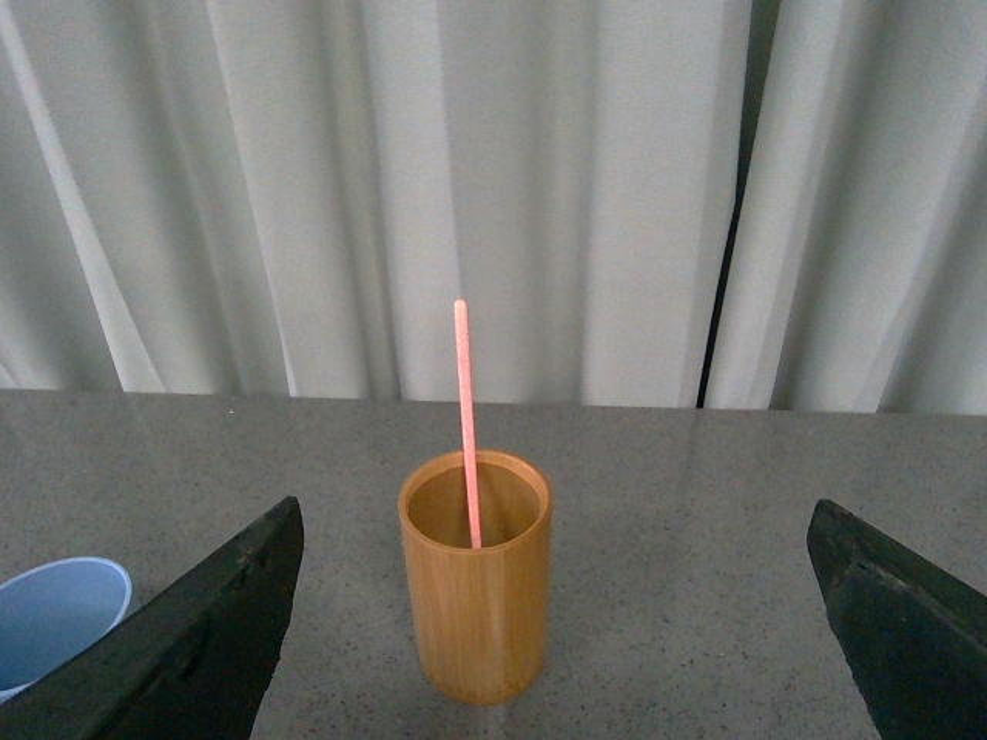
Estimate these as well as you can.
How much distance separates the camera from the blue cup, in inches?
12.9 inches
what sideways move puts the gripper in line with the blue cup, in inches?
9.6 inches left
